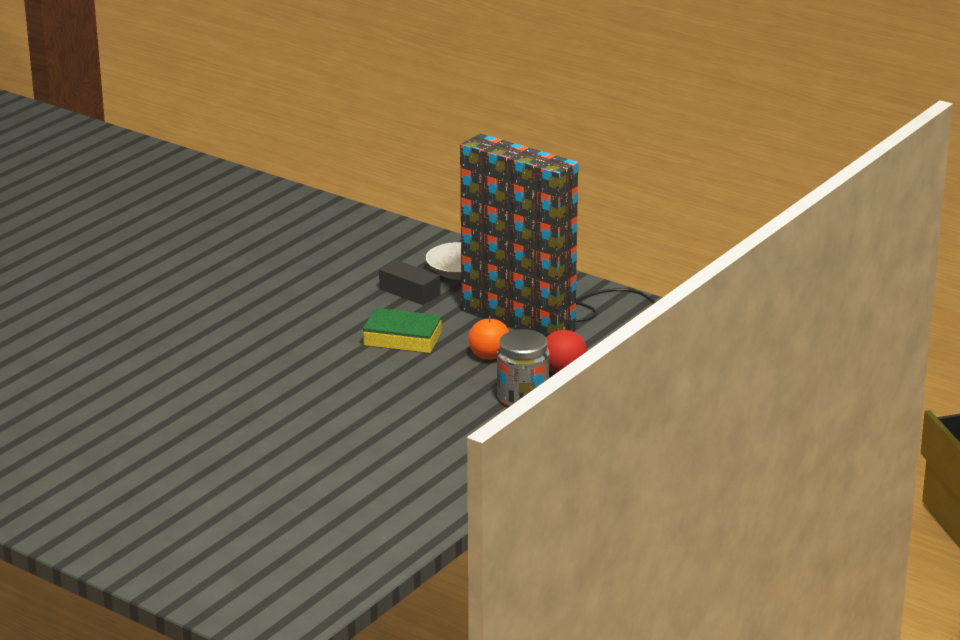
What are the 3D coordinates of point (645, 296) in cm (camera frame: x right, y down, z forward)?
(26.8, -3.8, 382.0)

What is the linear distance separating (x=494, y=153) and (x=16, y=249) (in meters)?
0.90

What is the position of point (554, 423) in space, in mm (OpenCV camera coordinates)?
(85, 118, 2678)

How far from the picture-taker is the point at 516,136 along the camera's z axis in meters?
6.16

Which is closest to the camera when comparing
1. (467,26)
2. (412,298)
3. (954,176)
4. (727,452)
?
(727,452)

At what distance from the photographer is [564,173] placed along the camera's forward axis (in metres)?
3.56

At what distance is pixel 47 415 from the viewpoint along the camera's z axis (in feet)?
11.48

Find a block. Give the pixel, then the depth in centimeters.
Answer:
(409, 282), 380.2 centimeters

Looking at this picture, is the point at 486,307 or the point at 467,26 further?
the point at 467,26

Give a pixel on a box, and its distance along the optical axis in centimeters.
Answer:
(518, 235), 364.7 centimeters

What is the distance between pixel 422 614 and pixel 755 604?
3.589 ft

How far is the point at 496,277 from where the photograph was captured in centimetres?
371.0

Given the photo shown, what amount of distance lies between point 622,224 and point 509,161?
2.11 m

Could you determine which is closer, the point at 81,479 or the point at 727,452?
the point at 727,452

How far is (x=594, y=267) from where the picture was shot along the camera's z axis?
548.9 cm

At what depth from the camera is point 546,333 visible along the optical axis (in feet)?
12.11

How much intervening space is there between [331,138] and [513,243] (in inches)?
100.64

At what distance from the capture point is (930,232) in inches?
135.76

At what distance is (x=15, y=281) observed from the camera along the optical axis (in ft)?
12.74
